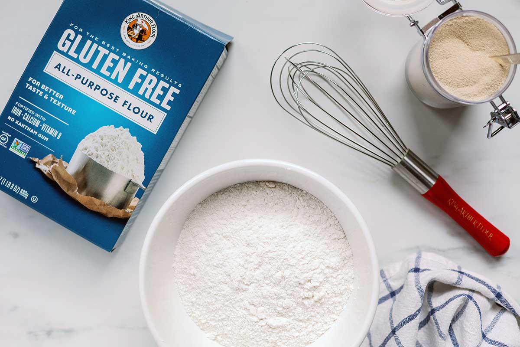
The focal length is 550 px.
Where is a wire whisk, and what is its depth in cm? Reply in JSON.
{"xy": [364, 127], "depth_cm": 50.8}
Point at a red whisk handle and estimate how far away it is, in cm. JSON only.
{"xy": [467, 218], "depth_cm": 49.7}
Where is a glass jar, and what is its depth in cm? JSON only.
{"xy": [427, 78], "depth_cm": 45.3}
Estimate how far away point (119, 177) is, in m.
0.485
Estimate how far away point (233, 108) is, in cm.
51.1
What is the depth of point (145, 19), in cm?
47.2
